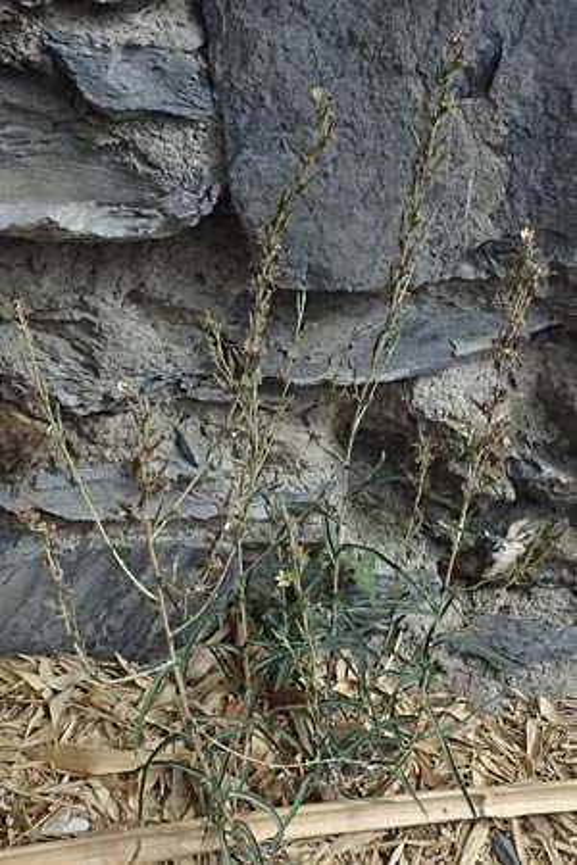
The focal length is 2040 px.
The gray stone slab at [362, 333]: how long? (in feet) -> 0.8
